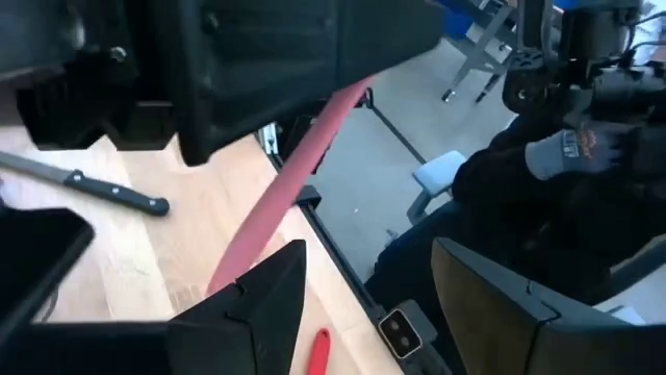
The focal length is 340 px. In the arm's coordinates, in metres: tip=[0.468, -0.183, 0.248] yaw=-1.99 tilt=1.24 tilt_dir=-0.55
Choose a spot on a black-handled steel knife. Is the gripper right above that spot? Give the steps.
Black-handled steel knife: pixel (88, 186)
Spot straight below the gripper: below the image
Gap right in the image ≈ -0.204 m
Gap up in the image ≈ 0.200 m
Image right, in the arm's axes = (cos(yaw), sin(yaw)) = (cos(-1.99), sin(-1.99)) = (-0.407, -0.913)
Image up, in the arm's axes = (-sin(yaw), cos(yaw)) = (0.913, -0.407)
Move = gap right × image right + gap up × image up = -0.204 × (-0.407, -0.913) + 0.200 × (0.913, -0.407) = (0.266, 0.105) m
New position = tip + move = (0.468, -0.183) + (0.266, 0.105) = (0.734, -0.078) m
Distance to move = √(0.266² + 0.105²) = 0.286 m
Lined up (within 0.02 m)? 0.286 ≥ 0.02, so no
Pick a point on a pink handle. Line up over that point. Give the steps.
Pink handle: pixel (281, 193)
Spot straight below the gripper: below the image
Gap right in the image ≈ -0.031 m
Gap up in the image ≈ 0.016 m
Image right, in the arm's axes = (cos(yaw), sin(yaw)) = (cos(-1.99), sin(-1.99)) = (-0.407, -0.913)
Image up, in the arm's axes = (-sin(yaw), cos(yaw)) = (0.913, -0.407)
Move = gap right × image right + gap up × image up = -0.031 × (-0.407, -0.913) + 0.016 × (0.913, -0.407) = (0.027, 0.022) m
New position = tip + move = (0.468, -0.183) + (0.027, 0.022) = (0.495, -0.161) m
Distance to move = √(0.027² + 0.022²) = 0.035 m
Lined up before moving (within 0.02 m)? 0.035 ≥ 0.02, so no
